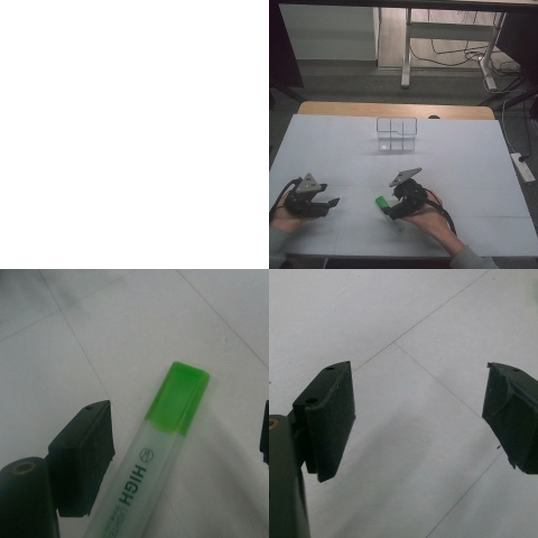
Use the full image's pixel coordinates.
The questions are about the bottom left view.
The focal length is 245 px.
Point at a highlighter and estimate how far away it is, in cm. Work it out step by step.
Location: (163, 436)
Edges: (130, 447), (171, 468)
Size in pixels = sqrt((171 - 130)**2 + (468 - 447)**2) = 46 px
Actual size ~ 2.3 cm
Depth = focal length * actual size / size in pixels = 245 * 2.3 / 46 = 12.2 cm
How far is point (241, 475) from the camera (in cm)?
12.8
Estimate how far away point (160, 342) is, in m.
0.164
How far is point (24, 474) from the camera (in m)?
0.061
